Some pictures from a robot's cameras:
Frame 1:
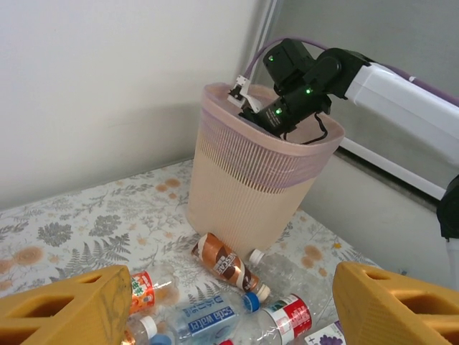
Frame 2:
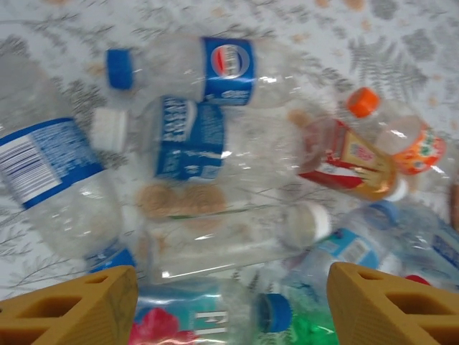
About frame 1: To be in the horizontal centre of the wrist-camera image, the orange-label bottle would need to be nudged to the right.
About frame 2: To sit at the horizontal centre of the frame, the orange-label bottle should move left.
